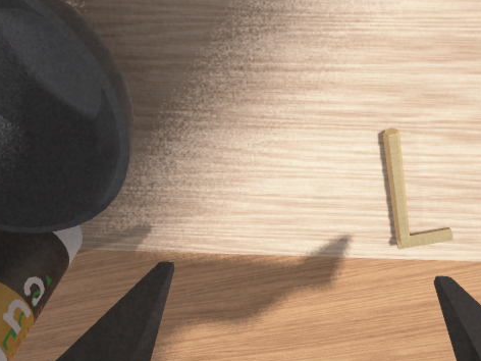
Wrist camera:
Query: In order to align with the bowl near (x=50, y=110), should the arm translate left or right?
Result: Left, judging by the image.
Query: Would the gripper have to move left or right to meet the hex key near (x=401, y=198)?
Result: I'm going with right.
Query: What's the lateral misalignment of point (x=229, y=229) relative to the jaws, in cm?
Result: 3.5 centimetres to the left to line up with point (x=229, y=229).
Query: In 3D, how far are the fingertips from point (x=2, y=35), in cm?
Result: It measures 13.9 centimetres.
